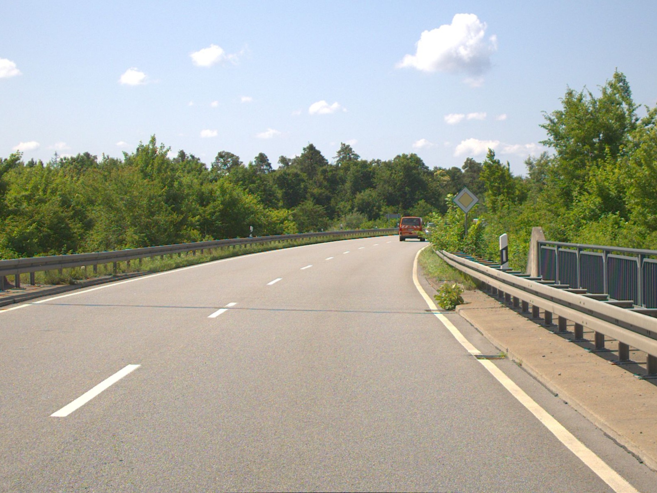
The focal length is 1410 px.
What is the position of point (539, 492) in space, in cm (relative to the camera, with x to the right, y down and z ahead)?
(121, 140, 808)

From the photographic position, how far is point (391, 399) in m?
12.4

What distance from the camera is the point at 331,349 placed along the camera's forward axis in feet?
57.0

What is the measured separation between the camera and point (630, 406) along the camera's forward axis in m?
11.2

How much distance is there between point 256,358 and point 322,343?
7.32 feet

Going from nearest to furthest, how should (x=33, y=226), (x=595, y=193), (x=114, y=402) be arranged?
(x=114, y=402), (x=595, y=193), (x=33, y=226)

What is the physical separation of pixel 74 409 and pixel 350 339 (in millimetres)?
7867

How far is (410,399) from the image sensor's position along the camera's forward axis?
12403mm

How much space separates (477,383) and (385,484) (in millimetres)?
5447

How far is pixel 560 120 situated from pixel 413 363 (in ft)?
107

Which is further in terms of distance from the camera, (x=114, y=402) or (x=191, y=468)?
(x=114, y=402)

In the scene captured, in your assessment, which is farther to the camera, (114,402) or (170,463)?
(114,402)

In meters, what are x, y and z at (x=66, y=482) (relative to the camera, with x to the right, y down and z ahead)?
(-1.54, 1.38, 8.30)

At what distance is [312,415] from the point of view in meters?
11.2

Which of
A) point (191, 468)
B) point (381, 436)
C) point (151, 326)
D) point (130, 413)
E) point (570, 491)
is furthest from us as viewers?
point (151, 326)

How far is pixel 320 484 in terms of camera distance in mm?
8302

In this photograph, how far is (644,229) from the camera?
37.6 m

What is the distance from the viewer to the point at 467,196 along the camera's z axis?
41248 millimetres

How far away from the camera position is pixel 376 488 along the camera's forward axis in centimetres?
822

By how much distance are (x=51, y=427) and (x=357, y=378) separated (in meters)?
4.29

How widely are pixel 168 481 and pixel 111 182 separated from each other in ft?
185

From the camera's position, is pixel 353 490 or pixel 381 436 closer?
pixel 353 490

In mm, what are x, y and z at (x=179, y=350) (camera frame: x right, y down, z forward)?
(-1776, 1236, 16786)
